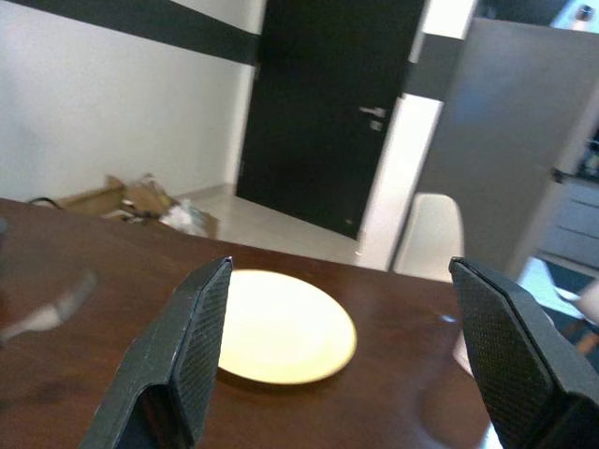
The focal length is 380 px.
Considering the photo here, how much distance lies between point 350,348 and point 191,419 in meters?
0.390

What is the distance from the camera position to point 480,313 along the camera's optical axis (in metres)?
0.091

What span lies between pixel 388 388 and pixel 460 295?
1.164 ft

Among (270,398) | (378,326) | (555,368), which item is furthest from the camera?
(378,326)

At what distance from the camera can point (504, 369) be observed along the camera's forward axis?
79mm

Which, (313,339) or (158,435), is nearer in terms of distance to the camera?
(158,435)

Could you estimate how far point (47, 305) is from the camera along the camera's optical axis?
423mm

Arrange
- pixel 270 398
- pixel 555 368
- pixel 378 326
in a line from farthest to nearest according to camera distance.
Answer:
pixel 378 326 > pixel 270 398 > pixel 555 368

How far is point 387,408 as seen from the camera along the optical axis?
38.8 centimetres

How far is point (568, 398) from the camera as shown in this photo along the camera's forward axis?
0.062m

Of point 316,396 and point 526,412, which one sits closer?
point 526,412

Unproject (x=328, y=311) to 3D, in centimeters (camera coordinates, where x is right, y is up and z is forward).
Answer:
(3.5, -12.4, 51.2)

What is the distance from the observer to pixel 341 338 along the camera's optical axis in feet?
1.508

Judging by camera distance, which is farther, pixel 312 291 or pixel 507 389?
pixel 312 291

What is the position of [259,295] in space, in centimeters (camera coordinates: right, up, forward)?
(-6.0, -10.5, 52.4)

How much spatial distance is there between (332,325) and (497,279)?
0.415 m

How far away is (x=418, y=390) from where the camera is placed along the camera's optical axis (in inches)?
16.58

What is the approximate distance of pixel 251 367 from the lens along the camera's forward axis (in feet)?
1.276

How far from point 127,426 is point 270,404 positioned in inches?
13.24

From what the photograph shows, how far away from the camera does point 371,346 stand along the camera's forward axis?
0.478 metres

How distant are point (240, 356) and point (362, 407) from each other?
0.138 m

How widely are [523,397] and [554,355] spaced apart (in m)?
0.011

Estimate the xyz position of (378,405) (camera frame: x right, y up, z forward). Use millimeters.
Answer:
(78, -193, 389)
